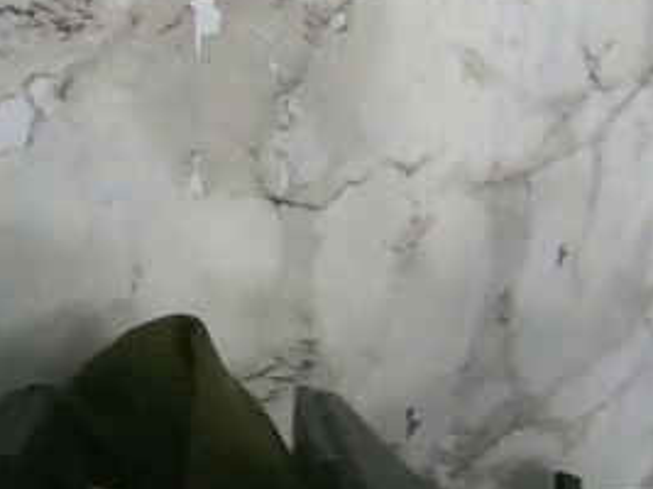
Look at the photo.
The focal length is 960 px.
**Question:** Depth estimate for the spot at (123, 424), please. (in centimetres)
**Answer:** Looks like 14.3 cm.

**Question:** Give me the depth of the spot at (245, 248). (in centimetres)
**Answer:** It's about 17.9 cm away.

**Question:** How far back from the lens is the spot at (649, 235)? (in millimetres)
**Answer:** Its depth is about 353 mm.

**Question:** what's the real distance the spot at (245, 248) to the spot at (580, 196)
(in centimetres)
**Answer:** approx 14.8 cm

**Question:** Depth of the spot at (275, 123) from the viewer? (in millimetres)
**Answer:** Close to 176 mm.

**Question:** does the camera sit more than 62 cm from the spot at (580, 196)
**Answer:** No

